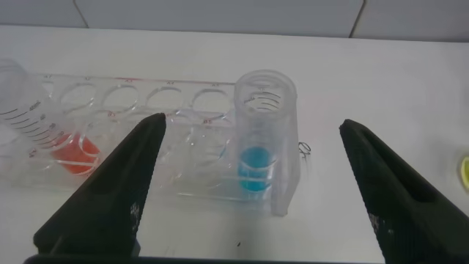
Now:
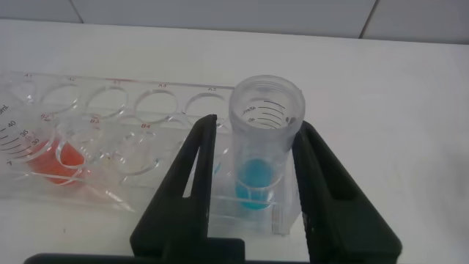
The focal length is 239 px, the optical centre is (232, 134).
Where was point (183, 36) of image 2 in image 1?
[186, 37]
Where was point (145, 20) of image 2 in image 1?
[149, 23]
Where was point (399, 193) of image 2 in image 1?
hidden
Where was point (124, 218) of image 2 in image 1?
hidden
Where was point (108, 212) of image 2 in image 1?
hidden
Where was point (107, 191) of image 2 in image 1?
hidden
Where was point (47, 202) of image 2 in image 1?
[69, 189]
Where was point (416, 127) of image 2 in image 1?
[401, 117]
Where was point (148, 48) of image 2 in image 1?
[153, 50]
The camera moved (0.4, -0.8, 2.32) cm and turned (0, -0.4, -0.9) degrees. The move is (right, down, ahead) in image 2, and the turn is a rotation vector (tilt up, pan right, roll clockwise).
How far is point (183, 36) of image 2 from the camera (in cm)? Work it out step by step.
Same point in image 1: (186, 37)
Lens distortion: small
Without the rotation = (186, 37) rotated by (0, 0.4, 0.9) degrees = (189, 36)
Shift in x = 189 - 183 = 6 px, too small to triangulate
Depth ≈ 33.1 cm
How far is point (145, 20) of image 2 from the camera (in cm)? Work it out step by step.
Same point in image 1: (149, 23)
Lens distortion: small
Without the rotation = (149, 23) rotated by (0, 0.4, 0.9) degrees = (153, 22)
Shift in x = 153 - 145 = 8 px, too small to triangulate
Depth ≈ 33.8 cm
